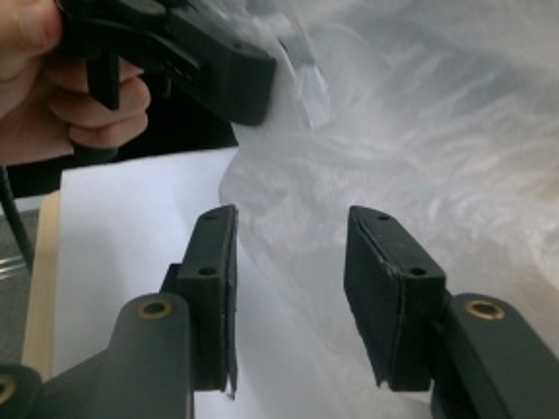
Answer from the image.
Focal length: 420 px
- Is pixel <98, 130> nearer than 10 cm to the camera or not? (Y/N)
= N.
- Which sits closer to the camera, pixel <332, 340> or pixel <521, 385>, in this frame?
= pixel <521, 385>
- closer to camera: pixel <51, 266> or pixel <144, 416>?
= pixel <144, 416>
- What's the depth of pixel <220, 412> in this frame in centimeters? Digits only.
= 25.2
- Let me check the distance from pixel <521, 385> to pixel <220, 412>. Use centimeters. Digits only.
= 23.3
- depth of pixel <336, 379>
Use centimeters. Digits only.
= 27.6
